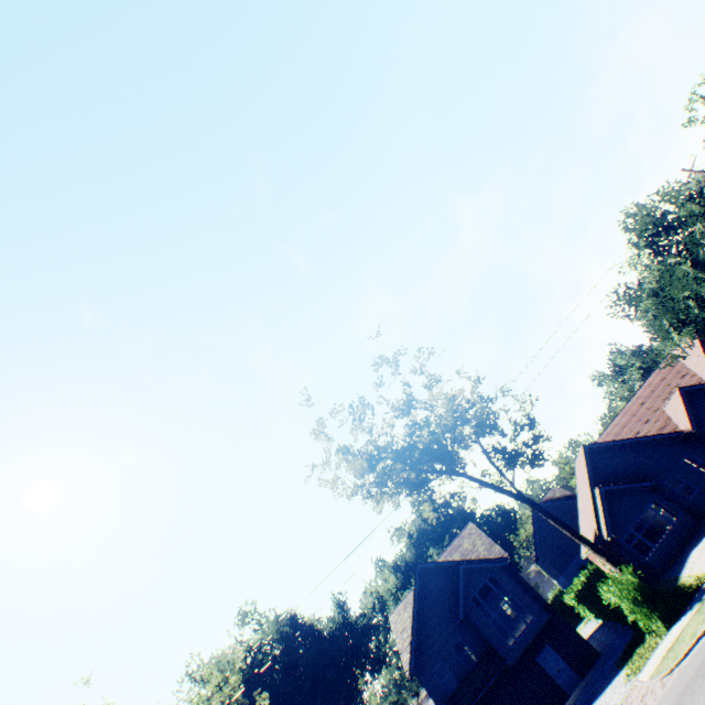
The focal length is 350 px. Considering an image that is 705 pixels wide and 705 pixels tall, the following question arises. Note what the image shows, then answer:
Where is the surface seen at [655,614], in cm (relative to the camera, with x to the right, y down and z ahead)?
(1334, 1150, 1549)

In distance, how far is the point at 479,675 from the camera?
2325 cm

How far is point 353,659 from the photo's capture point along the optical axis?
51062mm

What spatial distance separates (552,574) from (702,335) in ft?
160

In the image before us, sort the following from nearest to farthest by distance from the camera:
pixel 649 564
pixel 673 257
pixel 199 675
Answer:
pixel 649 564
pixel 673 257
pixel 199 675

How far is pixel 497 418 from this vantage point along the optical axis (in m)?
27.7

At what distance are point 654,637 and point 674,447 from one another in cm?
1558

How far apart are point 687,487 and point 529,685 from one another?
2364cm

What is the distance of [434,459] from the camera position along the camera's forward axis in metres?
25.6

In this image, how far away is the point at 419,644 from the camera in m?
25.9

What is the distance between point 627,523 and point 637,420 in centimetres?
1079

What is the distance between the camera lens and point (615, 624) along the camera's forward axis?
22797 mm

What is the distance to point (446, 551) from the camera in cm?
3253

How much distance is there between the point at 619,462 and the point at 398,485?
1980cm

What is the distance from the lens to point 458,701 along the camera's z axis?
23.0 metres

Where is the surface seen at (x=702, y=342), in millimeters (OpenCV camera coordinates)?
(28897, -865, 29125)

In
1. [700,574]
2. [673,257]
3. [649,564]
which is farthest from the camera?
[673,257]

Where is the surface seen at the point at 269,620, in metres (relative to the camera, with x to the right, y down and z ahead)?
(-11.75, 37.88, 49.78)

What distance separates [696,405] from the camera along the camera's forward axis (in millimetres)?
26297

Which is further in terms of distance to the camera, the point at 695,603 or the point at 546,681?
the point at 546,681

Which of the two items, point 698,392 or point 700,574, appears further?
point 698,392

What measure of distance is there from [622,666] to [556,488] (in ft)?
149

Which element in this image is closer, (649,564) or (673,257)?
(649,564)
